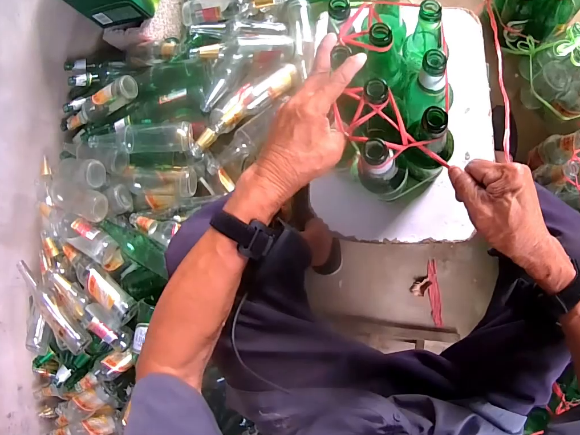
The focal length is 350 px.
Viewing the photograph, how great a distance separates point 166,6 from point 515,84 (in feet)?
3.229

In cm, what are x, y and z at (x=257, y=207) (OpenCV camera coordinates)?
(-3.1, -0.9, 33.9)

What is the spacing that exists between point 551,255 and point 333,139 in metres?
0.243

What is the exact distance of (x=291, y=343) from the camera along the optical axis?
1.398 ft

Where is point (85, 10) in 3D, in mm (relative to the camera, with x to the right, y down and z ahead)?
(-611, -564, 748)

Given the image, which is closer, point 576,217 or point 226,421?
point 576,217

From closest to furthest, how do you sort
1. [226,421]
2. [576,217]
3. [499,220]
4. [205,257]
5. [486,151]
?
[499,220]
[205,257]
[576,217]
[486,151]
[226,421]

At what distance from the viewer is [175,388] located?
10.92 inches

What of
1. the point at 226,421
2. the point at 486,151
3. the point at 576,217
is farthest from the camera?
the point at 226,421

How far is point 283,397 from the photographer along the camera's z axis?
1.366 feet

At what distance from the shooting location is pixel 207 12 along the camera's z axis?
0.763 meters

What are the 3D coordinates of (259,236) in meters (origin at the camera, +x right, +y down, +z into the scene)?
(-0.030, 0.019, 0.342)

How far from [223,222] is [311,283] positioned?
54.9cm

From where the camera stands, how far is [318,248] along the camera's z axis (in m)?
0.747

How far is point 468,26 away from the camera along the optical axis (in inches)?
21.17

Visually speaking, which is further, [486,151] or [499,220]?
[486,151]

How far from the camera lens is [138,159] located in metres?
0.844

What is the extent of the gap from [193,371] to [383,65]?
43.3cm

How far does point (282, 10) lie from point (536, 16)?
2.175 ft

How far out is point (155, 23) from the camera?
2.706 ft

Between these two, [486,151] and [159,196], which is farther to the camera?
[159,196]

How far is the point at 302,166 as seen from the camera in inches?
13.31

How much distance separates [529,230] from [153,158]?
82.6cm
